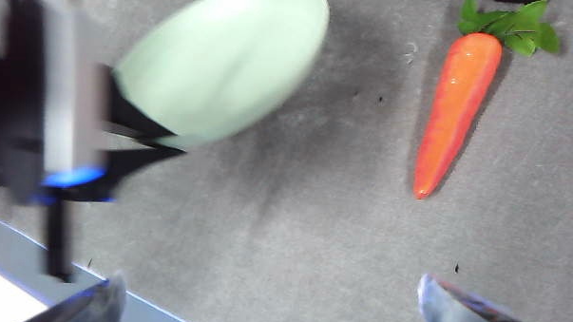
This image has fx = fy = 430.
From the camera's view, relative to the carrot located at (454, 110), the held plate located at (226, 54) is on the left.
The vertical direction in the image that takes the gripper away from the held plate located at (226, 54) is down.
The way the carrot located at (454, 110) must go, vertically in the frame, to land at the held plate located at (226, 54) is up.
